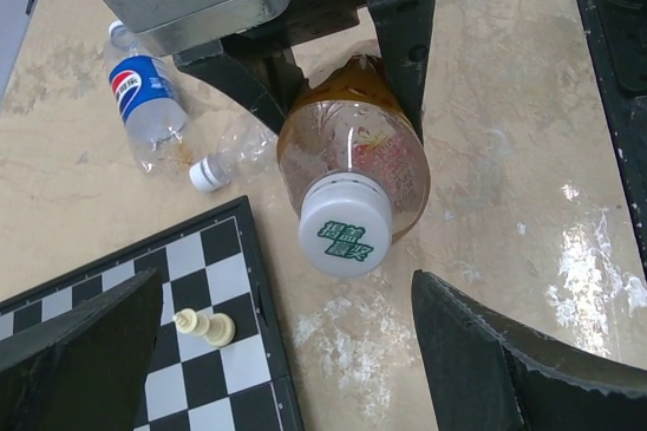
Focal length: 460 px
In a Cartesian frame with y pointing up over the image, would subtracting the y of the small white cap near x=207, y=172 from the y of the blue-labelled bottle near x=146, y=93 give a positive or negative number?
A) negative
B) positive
B
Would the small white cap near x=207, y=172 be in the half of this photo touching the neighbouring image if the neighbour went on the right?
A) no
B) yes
A
